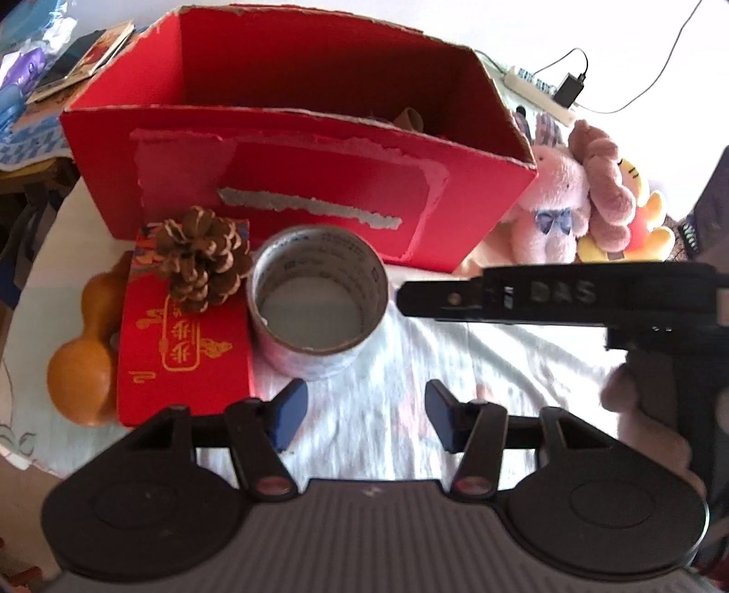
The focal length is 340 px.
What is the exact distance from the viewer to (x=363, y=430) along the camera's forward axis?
20.8cm

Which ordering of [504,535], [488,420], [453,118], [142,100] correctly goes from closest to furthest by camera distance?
[504,535], [488,420], [142,100], [453,118]

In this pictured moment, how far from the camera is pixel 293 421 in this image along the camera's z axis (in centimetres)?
11.4

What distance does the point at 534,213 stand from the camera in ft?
0.893

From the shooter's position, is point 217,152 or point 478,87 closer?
point 217,152

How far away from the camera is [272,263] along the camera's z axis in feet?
0.680

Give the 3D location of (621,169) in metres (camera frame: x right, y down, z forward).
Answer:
(0.311, -0.158, 0.306)

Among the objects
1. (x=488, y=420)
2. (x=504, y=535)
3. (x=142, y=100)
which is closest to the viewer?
(x=504, y=535)

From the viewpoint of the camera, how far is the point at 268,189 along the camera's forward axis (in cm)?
19.2

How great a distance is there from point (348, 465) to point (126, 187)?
234 mm

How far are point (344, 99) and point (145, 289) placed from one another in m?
0.271

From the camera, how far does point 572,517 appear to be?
44 millimetres

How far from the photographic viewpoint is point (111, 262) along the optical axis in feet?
0.709

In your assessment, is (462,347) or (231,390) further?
(462,347)

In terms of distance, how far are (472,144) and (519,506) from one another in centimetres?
26.6

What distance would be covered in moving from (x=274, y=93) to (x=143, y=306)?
262 millimetres

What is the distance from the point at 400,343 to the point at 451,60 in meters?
0.272

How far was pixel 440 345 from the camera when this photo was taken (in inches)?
9.89

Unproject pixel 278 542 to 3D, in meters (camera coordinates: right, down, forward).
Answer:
(-0.015, 0.041, 0.044)

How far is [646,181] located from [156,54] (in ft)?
1.800

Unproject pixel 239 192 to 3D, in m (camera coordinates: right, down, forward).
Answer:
(-0.077, -0.064, 0.192)

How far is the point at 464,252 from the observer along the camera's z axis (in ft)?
0.815

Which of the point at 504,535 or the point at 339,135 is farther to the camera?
the point at 339,135
